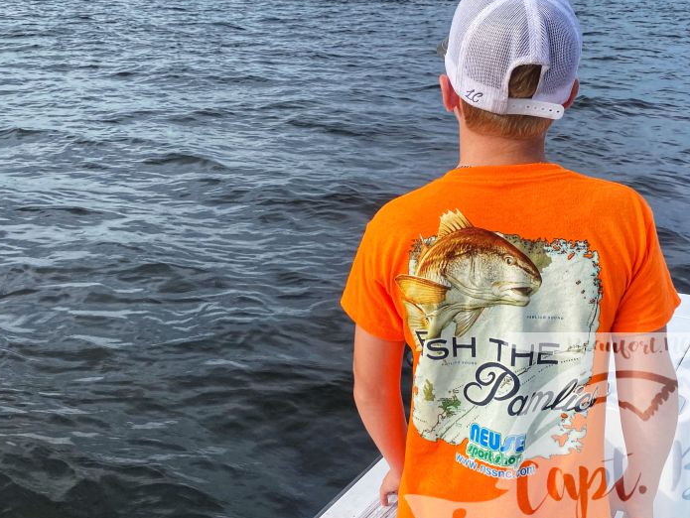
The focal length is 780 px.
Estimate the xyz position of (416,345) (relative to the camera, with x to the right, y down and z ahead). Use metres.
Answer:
(0.15, 0.18, 1.62)

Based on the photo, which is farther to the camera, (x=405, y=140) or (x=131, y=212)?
(x=405, y=140)

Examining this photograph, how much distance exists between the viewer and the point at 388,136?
12990 mm

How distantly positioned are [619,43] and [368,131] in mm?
18602

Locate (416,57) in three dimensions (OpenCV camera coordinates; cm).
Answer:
(217, -615, 2355)

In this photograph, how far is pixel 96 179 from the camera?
9.76 meters

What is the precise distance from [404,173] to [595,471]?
921cm

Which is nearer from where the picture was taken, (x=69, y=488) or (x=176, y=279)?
(x=69, y=488)

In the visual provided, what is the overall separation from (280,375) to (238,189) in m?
4.36

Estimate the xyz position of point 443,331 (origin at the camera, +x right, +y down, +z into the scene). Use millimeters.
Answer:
(196, 145, 1581)

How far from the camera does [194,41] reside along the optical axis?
983 inches

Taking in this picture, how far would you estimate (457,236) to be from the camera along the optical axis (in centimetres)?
151

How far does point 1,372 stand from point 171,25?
26374 mm

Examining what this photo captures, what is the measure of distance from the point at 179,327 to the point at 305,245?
7.12ft

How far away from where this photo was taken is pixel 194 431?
506cm

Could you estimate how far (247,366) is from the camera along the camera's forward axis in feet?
18.9

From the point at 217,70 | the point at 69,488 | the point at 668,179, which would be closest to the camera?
the point at 69,488

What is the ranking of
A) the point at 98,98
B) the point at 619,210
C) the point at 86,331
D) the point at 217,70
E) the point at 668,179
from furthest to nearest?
the point at 217,70 > the point at 98,98 > the point at 668,179 > the point at 86,331 > the point at 619,210

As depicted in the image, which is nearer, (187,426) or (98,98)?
(187,426)

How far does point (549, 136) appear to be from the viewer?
44.6 feet

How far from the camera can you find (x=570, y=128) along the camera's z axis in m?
14.3

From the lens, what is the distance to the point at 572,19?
1554 millimetres

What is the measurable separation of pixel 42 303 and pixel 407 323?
543cm
